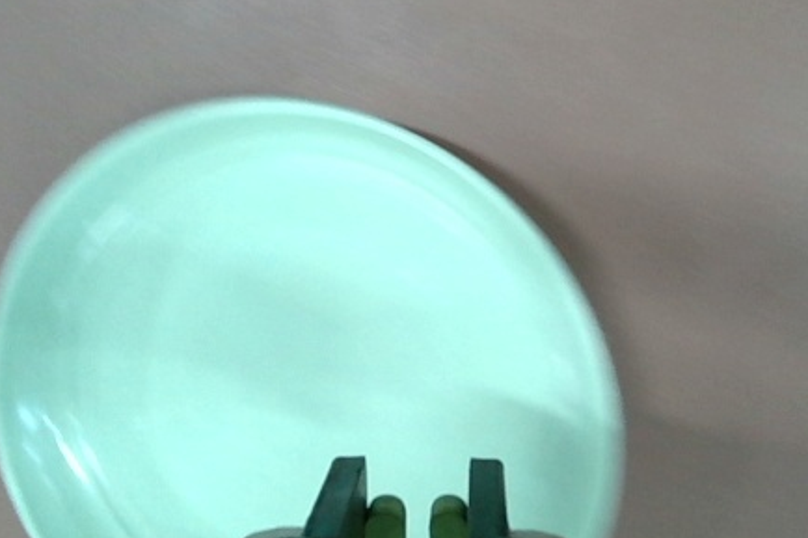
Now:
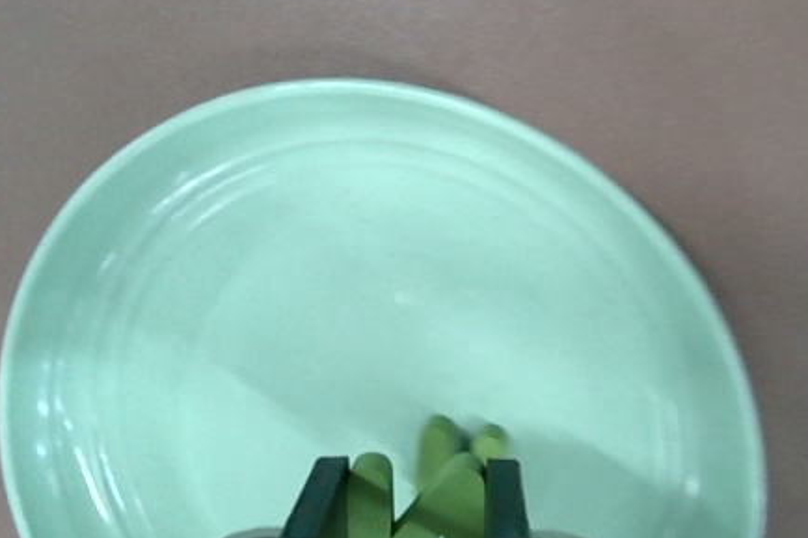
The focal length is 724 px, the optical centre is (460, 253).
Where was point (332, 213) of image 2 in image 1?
[228, 208]
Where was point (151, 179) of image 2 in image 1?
[74, 213]
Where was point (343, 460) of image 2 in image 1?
on the gripper
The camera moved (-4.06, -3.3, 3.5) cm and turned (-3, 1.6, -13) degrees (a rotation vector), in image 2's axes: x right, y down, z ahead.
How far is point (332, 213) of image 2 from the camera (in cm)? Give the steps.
Same point in image 1: (228, 208)
Lens distortion: small
Without the rotation = (228, 208) rotated by (3, -1.6, 13) degrees = (225, 115)
Parallax in x = 225 - 332 = -107 px
Pixels from centre = 225 - 460 = -235 px
Depth = (focal length * move right - pixels from centre * move ahead) / parallax = (724 * (-4.06) - (-235) * 3.5) / (-107) = (-2939.44 - (-822.5)) / (-107) = -2116.94 / (-107) = 19.8 cm
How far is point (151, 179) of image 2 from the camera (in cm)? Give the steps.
Same point in image 1: (74, 213)
Lens distortion: small
Without the rotation = (74, 213) rotated by (3, -1.6, 13) degrees = (69, 84)
Parallax in y = 84 - 179 = -95 px
Pixels from centre = 84 - 253 = -169 px
Depth = (focal length * move down - pixels from centre * move ahead) / parallax = (724 * (-3.3) - (-169) * 3.5) / (-95) = (-2389.2 - (-591.5)) / (-95) = -1797.7 / (-95) = 18.9 cm
